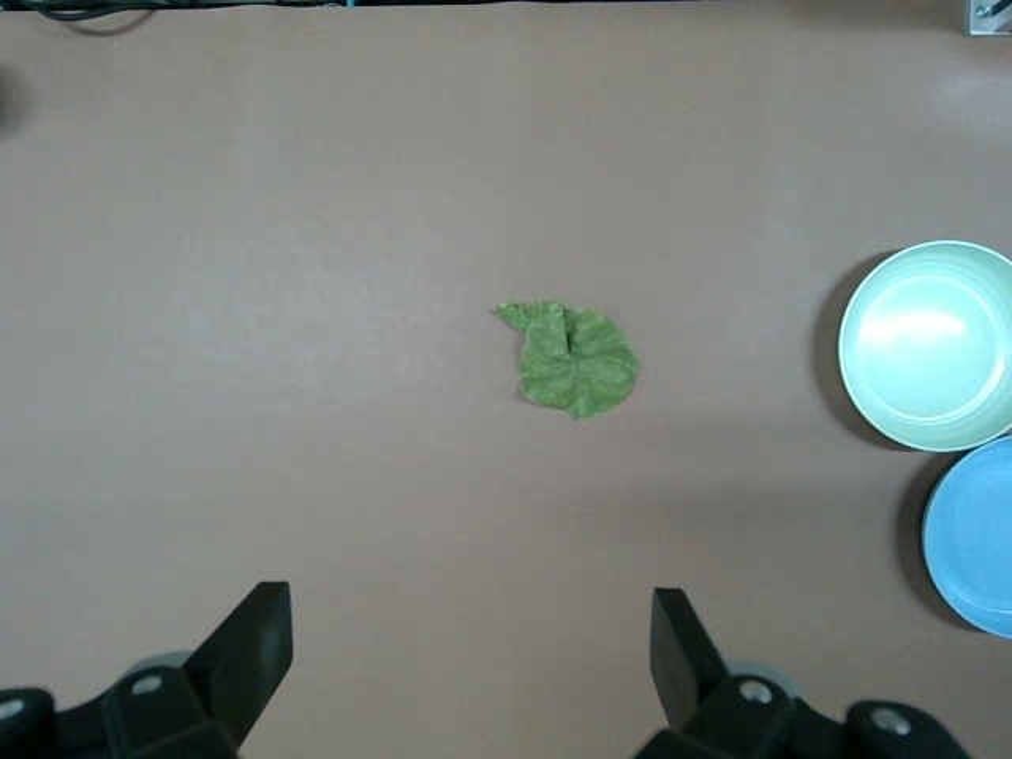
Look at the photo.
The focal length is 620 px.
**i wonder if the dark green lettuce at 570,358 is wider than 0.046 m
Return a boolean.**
True

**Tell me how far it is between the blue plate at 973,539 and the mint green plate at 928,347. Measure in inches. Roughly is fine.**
Estimated: 8 in.

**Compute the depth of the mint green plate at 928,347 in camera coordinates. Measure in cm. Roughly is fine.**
Looks like 59 cm.

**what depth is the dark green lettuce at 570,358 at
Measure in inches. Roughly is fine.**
It's 23 in away.

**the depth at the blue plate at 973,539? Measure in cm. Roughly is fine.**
Looks like 59 cm.

